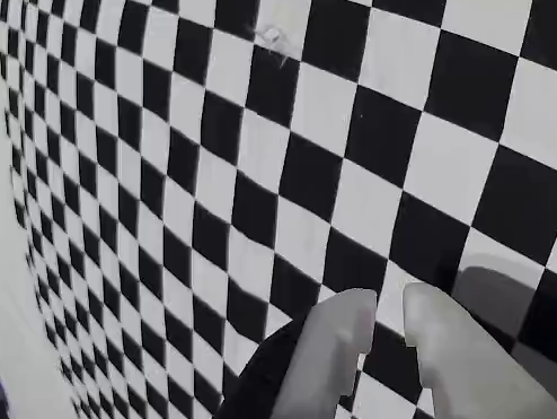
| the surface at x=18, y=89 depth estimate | 34.4 centimeters |
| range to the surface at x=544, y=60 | 11.2 centimeters |
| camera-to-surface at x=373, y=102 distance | 14.8 centimeters |
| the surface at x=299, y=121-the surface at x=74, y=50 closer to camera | the surface at x=299, y=121 |
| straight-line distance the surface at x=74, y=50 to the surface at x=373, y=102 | 17.4 centimeters |
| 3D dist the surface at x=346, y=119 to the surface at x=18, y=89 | 26.7 centimeters |
